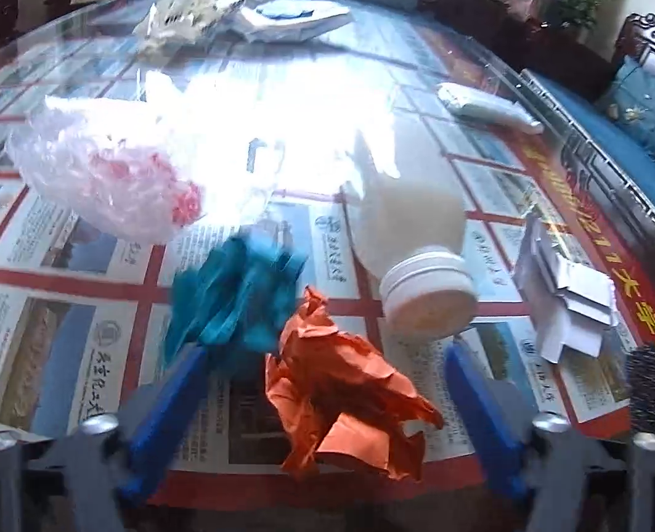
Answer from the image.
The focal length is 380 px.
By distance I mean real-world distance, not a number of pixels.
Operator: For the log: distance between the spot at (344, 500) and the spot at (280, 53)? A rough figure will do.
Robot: 467 mm
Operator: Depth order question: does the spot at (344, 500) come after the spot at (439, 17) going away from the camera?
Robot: No
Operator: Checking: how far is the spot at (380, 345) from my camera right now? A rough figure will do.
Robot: 169 mm
